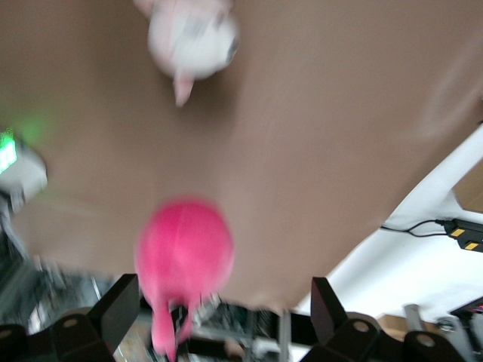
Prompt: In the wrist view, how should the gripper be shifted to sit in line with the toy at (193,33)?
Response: Left: 58 millimetres / up: 246 millimetres

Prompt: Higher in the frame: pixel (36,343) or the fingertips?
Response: The fingertips

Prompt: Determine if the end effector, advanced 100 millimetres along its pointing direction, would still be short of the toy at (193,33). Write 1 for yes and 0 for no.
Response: 1

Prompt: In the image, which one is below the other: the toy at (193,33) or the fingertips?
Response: The fingertips

